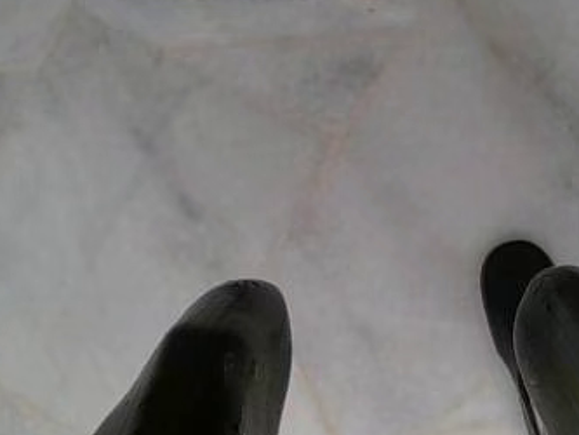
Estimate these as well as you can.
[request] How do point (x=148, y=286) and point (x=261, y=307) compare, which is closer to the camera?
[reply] point (x=261, y=307)
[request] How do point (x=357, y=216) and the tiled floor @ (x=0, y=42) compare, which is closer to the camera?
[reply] point (x=357, y=216)
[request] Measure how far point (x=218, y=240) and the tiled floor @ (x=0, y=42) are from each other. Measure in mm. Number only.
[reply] 334
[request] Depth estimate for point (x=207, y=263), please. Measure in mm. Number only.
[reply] 718
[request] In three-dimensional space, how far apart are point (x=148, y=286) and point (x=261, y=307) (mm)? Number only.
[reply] 662
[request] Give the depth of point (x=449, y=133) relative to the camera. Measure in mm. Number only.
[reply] 668
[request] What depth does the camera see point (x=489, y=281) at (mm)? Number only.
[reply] 639
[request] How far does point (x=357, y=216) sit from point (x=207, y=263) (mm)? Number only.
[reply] 158
